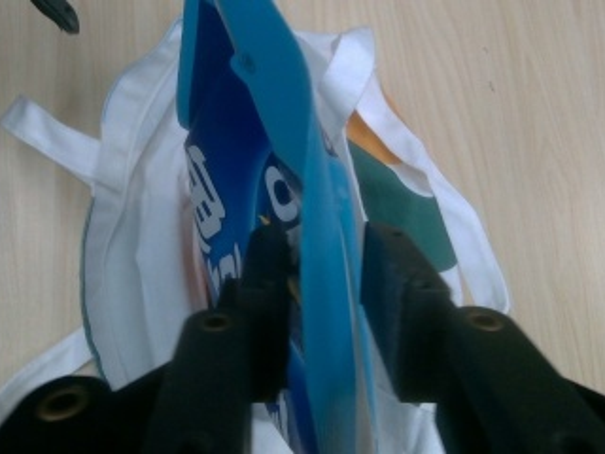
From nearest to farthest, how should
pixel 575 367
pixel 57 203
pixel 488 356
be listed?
pixel 488 356 < pixel 57 203 < pixel 575 367

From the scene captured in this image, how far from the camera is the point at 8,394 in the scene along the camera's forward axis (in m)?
0.255

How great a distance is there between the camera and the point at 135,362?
0.254 meters

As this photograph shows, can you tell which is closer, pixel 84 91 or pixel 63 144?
pixel 63 144

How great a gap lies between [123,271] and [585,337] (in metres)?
0.342

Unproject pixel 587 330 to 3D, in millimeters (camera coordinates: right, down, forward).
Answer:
(219, 80, 324)

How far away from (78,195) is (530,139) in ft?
1.162

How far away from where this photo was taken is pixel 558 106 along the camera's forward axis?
0.346 metres

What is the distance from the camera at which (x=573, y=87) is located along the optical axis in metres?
0.350

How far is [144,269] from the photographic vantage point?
0.251 meters

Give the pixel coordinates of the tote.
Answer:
(131, 218)

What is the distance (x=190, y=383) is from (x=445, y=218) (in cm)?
25.0

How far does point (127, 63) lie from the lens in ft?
1.012

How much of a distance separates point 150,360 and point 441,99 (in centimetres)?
29.0

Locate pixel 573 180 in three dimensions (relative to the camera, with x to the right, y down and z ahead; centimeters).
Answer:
(21.9, -3.7, 33.9)

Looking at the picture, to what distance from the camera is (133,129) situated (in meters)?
0.248

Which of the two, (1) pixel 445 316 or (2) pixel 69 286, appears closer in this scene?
(1) pixel 445 316

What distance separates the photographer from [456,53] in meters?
0.341

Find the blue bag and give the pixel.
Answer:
[293,114]
